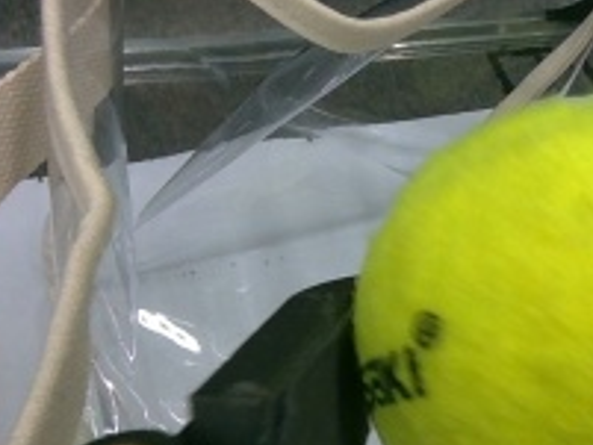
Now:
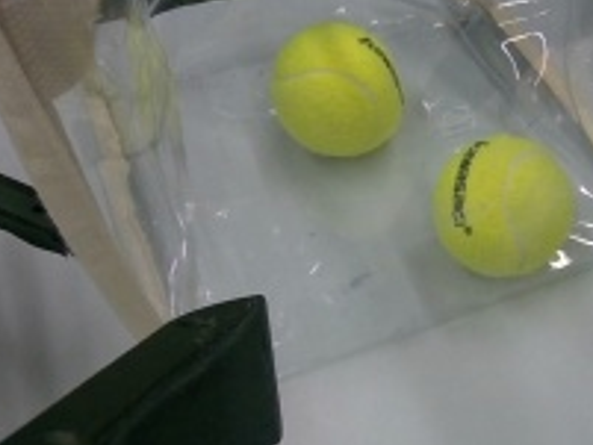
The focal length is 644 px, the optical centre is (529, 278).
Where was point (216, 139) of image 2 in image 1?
[208, 360]
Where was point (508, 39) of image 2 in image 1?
hidden
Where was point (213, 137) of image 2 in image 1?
[205, 356]
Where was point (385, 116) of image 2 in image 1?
hidden
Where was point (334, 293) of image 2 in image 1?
out of view
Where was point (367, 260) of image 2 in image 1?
out of view
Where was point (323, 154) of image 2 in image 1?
hidden
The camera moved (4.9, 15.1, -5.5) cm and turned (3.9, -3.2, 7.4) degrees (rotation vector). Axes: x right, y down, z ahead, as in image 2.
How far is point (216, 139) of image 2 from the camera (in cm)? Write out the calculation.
Same point in image 1: (208, 360)
Lens distortion: small
With the camera's turn undone = (208, 360) rotated by (-3.9, 3.2, -7.4) degrees = (264, 440)
Parallax in y = 440 - 139 = 301 px
Pixels from centre = 440 - 278 = 162 px
Depth = (focal length * move down - pixels from centre * move ahead) / parallax = (644 * 15.1 - 162 * (-5.5)) / 301 = (9724.4 - (-891)) / 301 = 10615.4 / 301 = 35.3 cm
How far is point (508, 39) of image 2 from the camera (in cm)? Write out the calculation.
Same point in image 1: hidden, so can't triangulate
Estimated depth ≈ 41.3 cm
